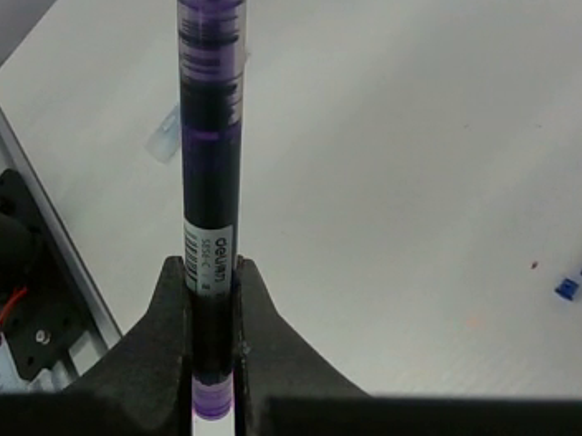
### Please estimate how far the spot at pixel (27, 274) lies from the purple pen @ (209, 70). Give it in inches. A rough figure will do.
17

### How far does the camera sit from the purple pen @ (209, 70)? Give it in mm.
91

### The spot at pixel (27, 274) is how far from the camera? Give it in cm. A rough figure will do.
48

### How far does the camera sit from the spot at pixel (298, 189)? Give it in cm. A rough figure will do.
40

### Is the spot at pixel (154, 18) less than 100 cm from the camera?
yes

